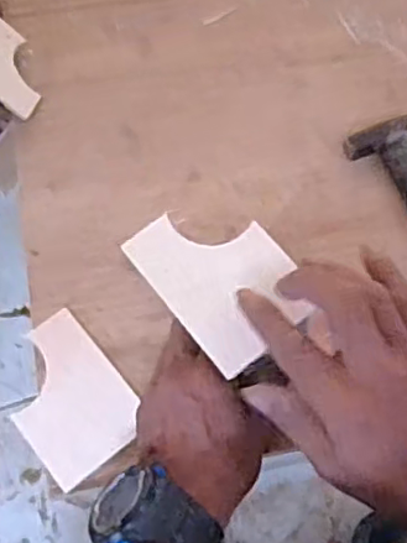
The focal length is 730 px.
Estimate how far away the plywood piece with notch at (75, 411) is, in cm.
48.3
